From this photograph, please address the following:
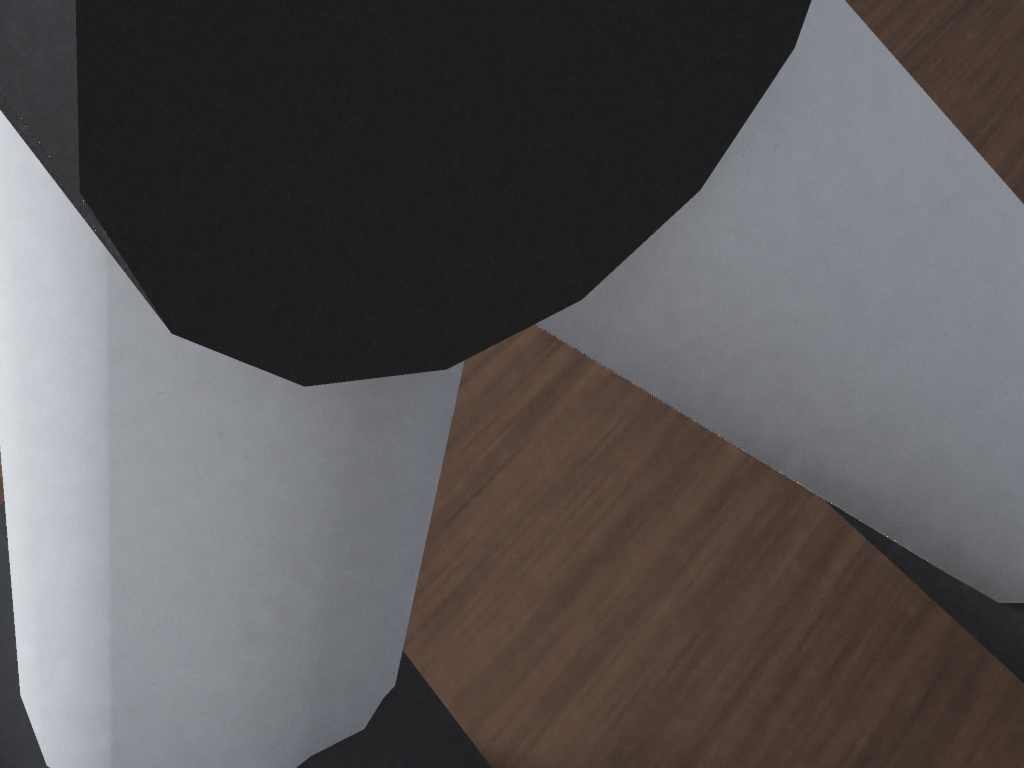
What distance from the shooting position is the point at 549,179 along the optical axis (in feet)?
0.557

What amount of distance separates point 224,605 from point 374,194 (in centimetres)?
9.6

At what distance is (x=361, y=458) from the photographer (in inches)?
8.35

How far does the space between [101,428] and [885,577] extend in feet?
1.135

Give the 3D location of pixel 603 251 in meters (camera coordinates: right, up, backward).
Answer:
(0.013, 0.018, -0.187)

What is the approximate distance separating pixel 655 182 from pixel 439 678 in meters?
0.297

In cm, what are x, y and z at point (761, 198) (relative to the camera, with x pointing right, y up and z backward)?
(3.8, 2.8, -20.4)

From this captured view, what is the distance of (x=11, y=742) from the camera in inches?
11.03

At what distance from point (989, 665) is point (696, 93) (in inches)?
13.32

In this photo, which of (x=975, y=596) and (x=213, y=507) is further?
(x=975, y=596)

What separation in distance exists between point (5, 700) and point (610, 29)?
0.202 m

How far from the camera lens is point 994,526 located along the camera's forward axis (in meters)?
0.300

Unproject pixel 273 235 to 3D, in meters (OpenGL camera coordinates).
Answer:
(-0.026, 0.016, -0.147)

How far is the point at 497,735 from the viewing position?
43.6cm

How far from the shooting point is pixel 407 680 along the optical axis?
0.299 metres

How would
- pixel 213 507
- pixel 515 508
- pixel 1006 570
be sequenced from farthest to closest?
pixel 515 508
pixel 1006 570
pixel 213 507

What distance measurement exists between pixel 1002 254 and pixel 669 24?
0.114 m

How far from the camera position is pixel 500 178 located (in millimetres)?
164

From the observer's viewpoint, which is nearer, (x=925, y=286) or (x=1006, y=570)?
(x=925, y=286)

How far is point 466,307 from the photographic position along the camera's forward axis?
0.577ft

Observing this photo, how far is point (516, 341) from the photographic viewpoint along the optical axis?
0.555 m

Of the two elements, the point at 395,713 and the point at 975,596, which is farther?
the point at 975,596

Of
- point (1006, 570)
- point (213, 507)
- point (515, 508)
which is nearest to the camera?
point (213, 507)
